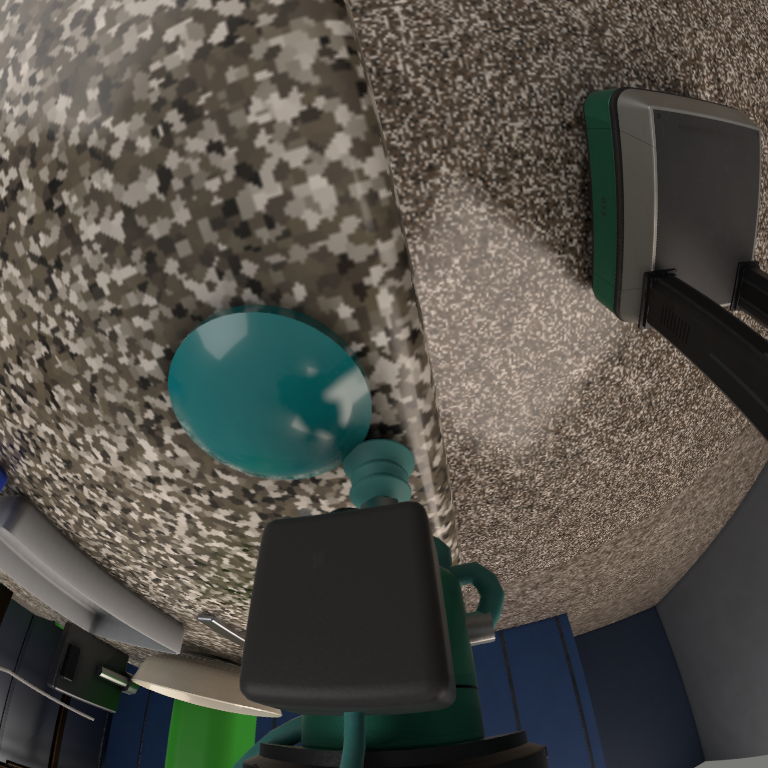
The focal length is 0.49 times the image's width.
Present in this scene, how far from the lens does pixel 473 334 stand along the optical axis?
1.01 meters

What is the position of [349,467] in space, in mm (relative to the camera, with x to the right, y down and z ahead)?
(-12, 28, 124)

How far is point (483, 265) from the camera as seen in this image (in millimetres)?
894

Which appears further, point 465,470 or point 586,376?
point 465,470

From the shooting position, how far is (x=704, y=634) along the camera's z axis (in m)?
2.08

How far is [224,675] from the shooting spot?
11.34 inches

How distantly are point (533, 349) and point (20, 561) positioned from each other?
3.857 feet

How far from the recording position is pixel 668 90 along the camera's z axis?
22.60 inches

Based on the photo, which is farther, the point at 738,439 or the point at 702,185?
the point at 738,439

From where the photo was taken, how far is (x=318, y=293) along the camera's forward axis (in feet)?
0.32

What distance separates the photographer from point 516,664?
7.562ft

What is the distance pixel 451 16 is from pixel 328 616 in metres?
0.98

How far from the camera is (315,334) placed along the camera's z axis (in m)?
0.10

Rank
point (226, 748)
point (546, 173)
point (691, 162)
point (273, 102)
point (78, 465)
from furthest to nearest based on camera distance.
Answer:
1. point (546, 173)
2. point (691, 162)
3. point (226, 748)
4. point (78, 465)
5. point (273, 102)

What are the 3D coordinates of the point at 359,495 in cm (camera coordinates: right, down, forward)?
(-0.8, 3.5, 11.3)

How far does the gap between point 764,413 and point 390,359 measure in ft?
2.14

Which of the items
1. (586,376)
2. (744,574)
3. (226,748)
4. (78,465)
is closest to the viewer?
(78,465)

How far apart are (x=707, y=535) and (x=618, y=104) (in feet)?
10.70

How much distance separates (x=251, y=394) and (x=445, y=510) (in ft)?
0.34

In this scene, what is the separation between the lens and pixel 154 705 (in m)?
2.25

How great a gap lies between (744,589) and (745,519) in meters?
0.63

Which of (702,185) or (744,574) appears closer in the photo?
(702,185)

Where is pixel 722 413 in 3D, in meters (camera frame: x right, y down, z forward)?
(1.610, 0.140, 1.266)
